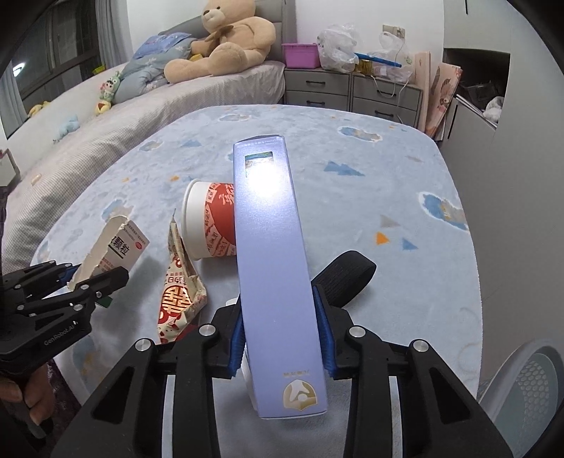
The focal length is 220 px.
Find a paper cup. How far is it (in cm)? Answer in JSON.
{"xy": [208, 210], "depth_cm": 15.3}
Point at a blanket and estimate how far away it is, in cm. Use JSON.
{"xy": [141, 75], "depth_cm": 95.4}
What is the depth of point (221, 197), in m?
0.158
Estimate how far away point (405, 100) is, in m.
1.019
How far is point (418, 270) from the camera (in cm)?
17.3
